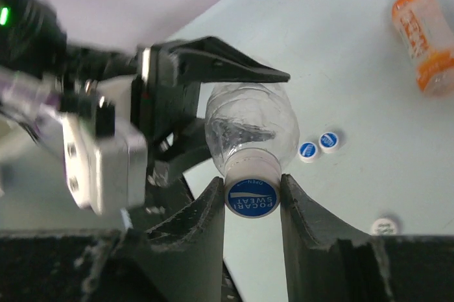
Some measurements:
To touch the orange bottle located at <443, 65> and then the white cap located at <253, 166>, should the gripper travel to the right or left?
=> Left.
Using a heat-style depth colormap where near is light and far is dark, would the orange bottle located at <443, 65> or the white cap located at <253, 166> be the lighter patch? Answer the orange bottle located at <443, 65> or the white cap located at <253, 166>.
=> The white cap.
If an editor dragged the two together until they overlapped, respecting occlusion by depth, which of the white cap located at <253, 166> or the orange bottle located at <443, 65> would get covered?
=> The orange bottle.
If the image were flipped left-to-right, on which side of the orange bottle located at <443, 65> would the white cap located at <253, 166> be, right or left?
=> Right.
